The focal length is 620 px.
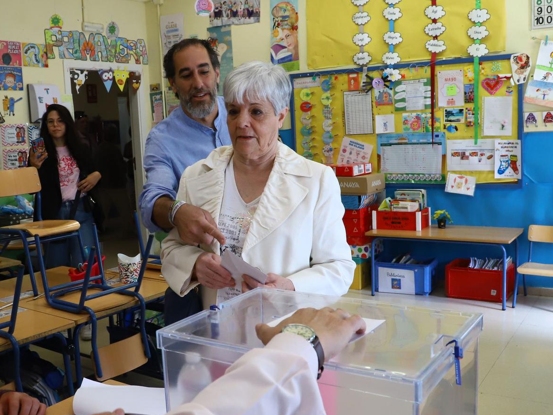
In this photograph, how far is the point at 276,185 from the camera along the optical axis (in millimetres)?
1816

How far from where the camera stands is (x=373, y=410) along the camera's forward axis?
954mm

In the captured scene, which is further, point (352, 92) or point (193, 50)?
point (352, 92)

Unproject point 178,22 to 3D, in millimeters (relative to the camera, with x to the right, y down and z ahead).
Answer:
(-1098, -2055, 6814)

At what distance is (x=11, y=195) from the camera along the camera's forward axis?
15.1 ft

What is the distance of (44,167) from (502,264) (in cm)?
387

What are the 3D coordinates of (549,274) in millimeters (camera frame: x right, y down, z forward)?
(2073, 513, 4944)

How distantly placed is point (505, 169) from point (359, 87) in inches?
58.6

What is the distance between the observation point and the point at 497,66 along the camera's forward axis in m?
5.34

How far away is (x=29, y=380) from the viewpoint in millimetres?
2962

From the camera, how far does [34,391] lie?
2922 millimetres

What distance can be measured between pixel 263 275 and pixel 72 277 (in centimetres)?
248

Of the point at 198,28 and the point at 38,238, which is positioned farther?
the point at 198,28

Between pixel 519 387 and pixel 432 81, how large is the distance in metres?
2.90

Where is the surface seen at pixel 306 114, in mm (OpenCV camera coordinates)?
(290, -921, 6216)

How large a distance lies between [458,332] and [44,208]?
14.6ft

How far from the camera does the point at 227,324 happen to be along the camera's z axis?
1.24 meters

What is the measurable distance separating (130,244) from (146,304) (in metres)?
4.26

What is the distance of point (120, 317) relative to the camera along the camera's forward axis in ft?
12.8

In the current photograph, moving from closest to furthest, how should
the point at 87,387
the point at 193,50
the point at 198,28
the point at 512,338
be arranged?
the point at 87,387 → the point at 193,50 → the point at 512,338 → the point at 198,28

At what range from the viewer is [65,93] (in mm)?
6018

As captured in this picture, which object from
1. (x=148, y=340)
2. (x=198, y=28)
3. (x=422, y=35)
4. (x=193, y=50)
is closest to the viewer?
(x=193, y=50)

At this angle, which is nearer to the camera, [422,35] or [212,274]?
[212,274]
